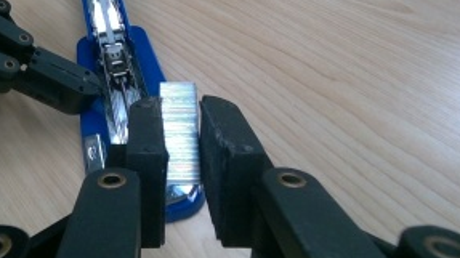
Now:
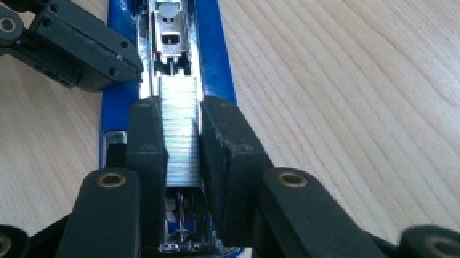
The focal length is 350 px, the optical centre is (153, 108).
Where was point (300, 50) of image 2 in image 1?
[218, 67]
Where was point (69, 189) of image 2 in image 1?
[65, 189]
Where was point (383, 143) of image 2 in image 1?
[290, 112]
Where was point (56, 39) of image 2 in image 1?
[41, 70]
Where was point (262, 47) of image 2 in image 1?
[190, 70]
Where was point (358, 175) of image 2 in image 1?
[277, 136]
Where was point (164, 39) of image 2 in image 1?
[114, 67]
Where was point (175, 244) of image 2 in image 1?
hidden
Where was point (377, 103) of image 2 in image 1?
[279, 88]
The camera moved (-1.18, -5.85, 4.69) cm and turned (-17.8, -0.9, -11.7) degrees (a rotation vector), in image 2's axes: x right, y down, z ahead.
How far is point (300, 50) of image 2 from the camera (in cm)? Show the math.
Match in image 1: (218, 67)
Lens distortion: small
Corrected for the turn = (218, 67) rotated by (17.8, 0.9, 11.7) degrees = (249, -34)
Parallax in y = -34 − 50 = -84 px
Pixels from centre = -34 − 108 = -142 px
Depth = (focal length × move down − pixels from centre × move ahead) / parallax = (350 × (-5.85) − (-142) × 4.69) / (-84) = (-2047.5 − (-665.98)) / (-84) = -1381.52 / (-84) = 16.4 cm
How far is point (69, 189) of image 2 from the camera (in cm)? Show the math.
Match in image 1: (65, 189)
Lens distortion: small
Corrected for the turn = (65, 189) rotated by (17.8, 0.9, 11.7) degrees = (69, 61)
Parallax in y = 61 − 189 = -128 px
Pixels from centre = 61 − 108 = -47 px
Depth = (focal length × move down − pixels from centre × move ahead) / parallax = (350 × (-5.85) − (-47) × 4.69) / (-128) = (-2047.5 − (-220.43)) / (-128) = -1827.07 / (-128) = 14.3 cm
